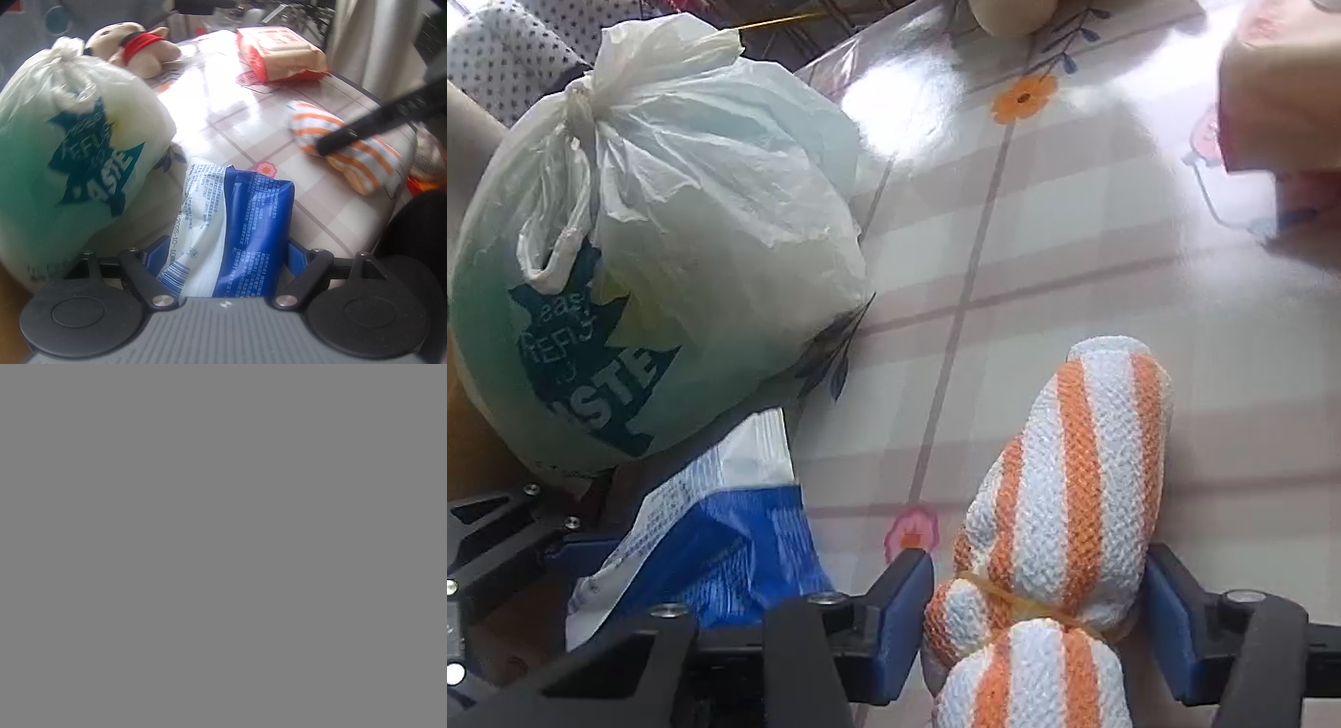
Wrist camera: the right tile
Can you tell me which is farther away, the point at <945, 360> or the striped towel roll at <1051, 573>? the point at <945, 360>
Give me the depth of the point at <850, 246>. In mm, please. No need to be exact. about 287 millimetres
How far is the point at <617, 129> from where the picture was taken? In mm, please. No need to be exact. about 261 millimetres
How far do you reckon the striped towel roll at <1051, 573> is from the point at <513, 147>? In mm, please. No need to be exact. about 273 millimetres
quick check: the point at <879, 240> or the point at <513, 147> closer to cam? the point at <513, 147>
